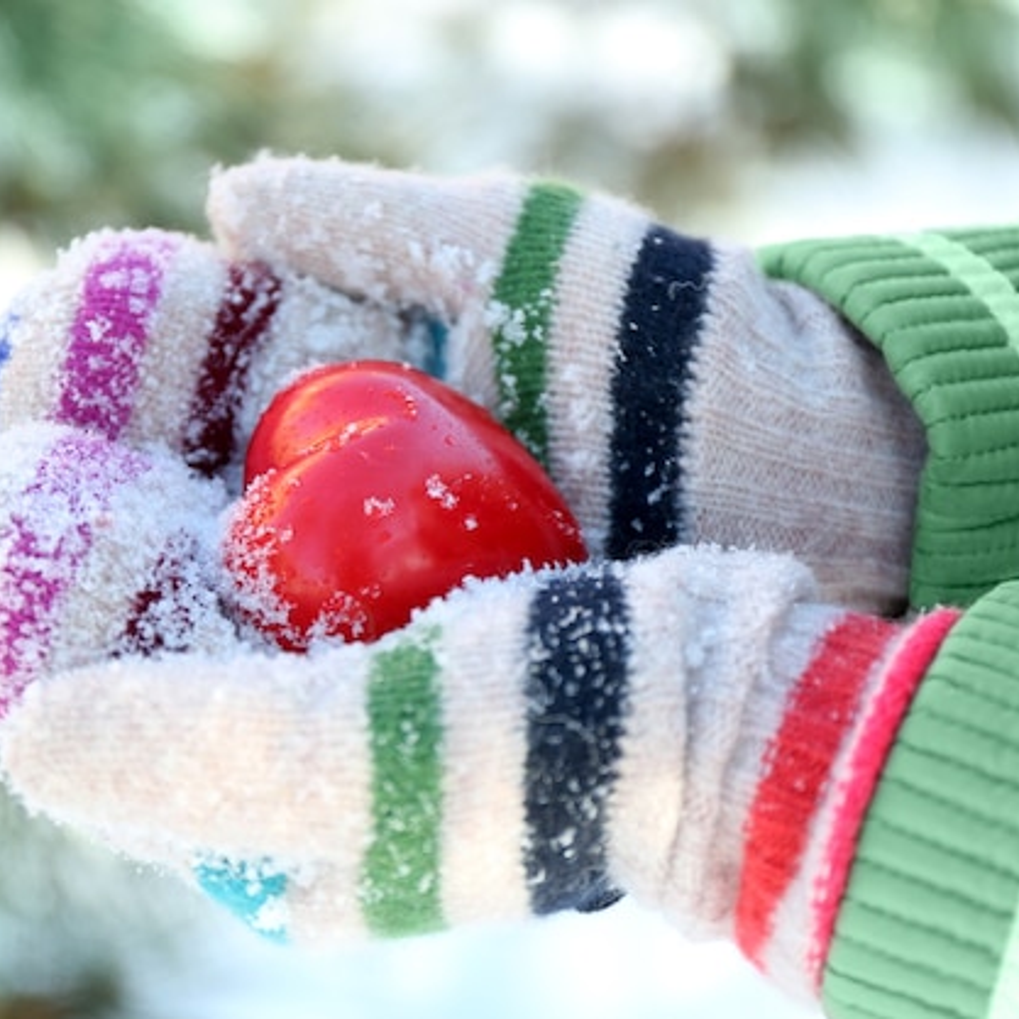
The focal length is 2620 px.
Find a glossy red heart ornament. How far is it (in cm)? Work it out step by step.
Location: (382, 504)
Edge pixels: (226, 538), (546, 475)
Span in pixels = √((546 - 226)² + (538 - 475)²) = 326 px
Actual span ≈ 6.8 cm
Depth = focal length × actual span / span in pixels = 2620 × 6.8 / 326 = 54.7 cm
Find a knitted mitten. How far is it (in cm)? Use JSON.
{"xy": [497, 756], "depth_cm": 49.3}
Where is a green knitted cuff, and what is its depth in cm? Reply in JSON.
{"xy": [993, 389], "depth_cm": 58.0}
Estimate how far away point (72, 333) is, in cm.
58.5
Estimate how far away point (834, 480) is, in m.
0.599
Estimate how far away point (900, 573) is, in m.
0.612
